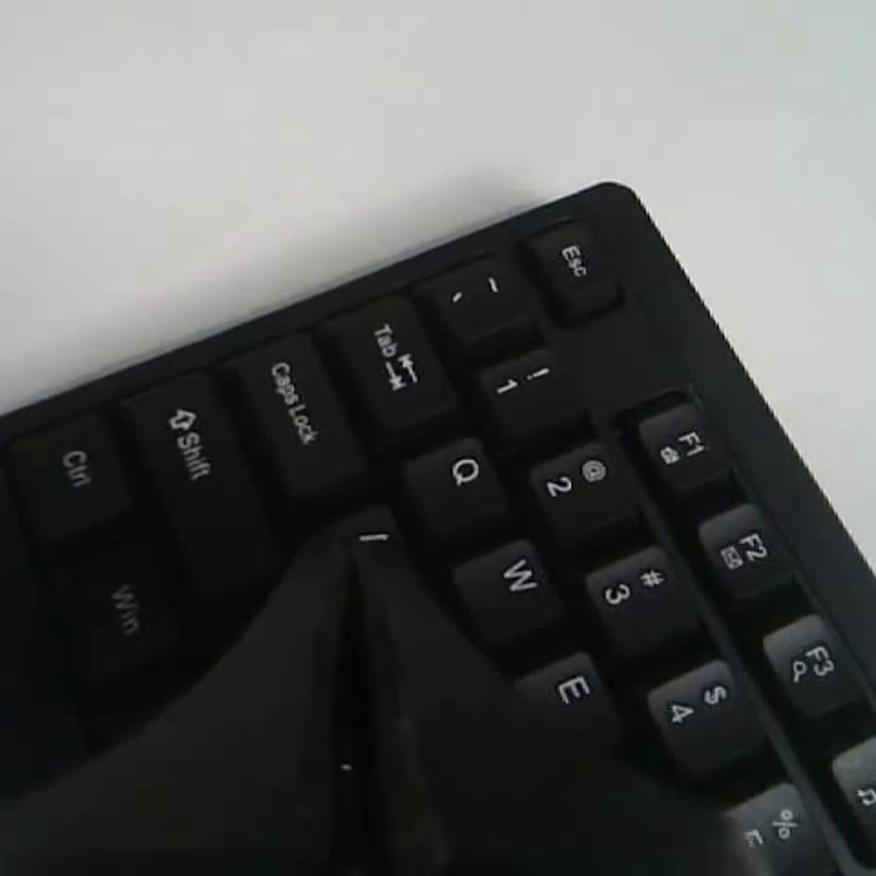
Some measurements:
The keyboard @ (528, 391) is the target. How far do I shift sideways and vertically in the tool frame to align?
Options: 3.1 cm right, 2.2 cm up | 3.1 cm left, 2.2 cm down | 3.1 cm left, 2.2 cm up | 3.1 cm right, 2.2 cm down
3.1 cm right, 2.2 cm up
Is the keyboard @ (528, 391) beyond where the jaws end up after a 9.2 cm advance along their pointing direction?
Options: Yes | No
No
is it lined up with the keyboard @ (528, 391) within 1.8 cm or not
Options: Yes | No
No
